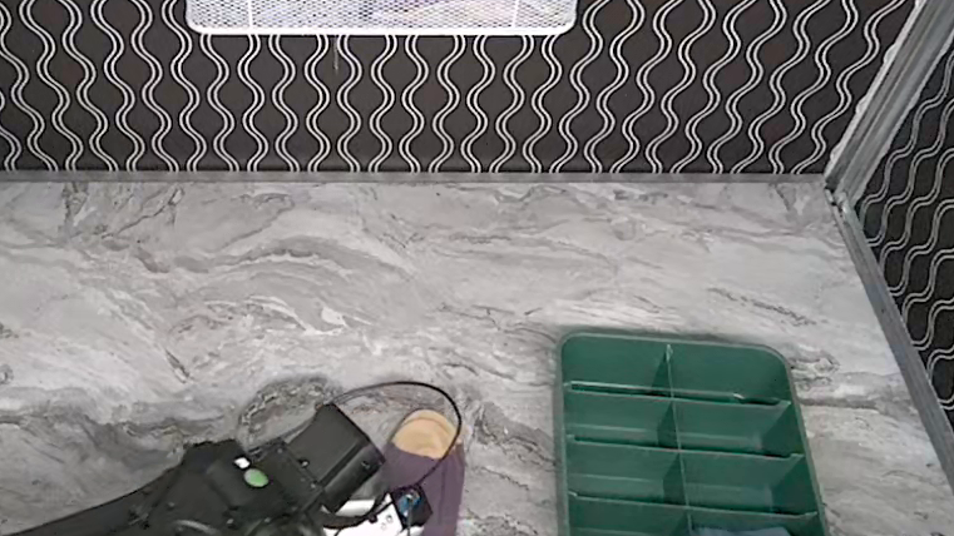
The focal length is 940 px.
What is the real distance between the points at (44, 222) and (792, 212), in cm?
95.2
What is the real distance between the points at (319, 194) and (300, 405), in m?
0.322
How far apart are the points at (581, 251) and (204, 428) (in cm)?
50.8
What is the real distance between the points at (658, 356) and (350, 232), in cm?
40.3
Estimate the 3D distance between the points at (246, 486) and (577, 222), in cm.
70.9
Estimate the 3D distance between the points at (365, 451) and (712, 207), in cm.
72.4
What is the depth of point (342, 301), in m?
1.107
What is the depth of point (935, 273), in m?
1.081
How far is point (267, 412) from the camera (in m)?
1.010
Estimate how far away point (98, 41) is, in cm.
111.0
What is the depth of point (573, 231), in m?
1.180
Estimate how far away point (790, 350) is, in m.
1.060
